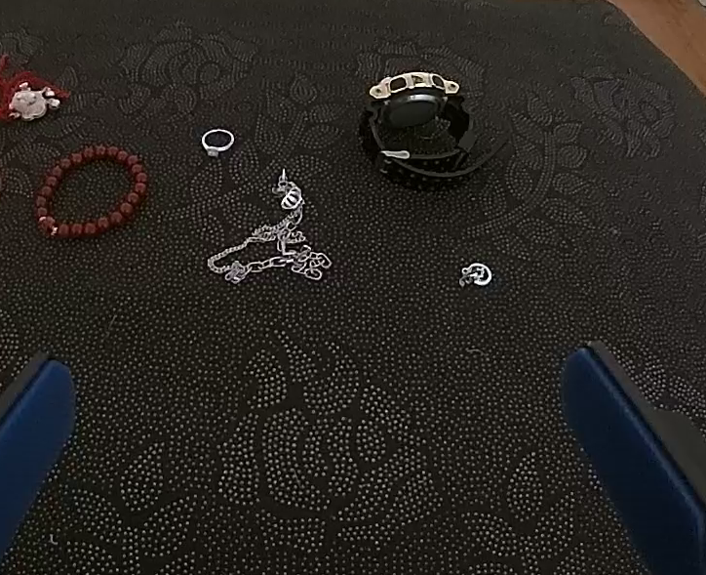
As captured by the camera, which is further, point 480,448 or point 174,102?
point 174,102

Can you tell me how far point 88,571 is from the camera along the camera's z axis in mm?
208

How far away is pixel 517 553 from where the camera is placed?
0.769 ft

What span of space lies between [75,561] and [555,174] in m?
0.337

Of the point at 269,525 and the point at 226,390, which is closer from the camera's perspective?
the point at 269,525

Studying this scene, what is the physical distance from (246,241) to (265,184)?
4.1 centimetres

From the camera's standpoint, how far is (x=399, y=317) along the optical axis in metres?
0.293

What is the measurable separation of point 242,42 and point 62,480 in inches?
12.30

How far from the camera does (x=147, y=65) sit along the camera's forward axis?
37.2cm

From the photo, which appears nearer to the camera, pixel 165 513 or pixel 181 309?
pixel 165 513

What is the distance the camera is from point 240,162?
33.6cm

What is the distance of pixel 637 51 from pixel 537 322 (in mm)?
311

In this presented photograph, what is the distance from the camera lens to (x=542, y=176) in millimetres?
357

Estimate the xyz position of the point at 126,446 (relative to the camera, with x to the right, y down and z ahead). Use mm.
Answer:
(-96, 72, 241)

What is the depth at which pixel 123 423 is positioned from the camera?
24.6 cm

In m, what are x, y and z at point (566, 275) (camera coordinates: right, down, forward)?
(0.117, -0.004, 0.317)

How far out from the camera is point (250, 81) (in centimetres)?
37.4

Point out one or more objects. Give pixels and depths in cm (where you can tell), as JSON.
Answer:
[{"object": "watch", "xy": [417, 131], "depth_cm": 34.1}, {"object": "silver chain", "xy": [268, 248]}]
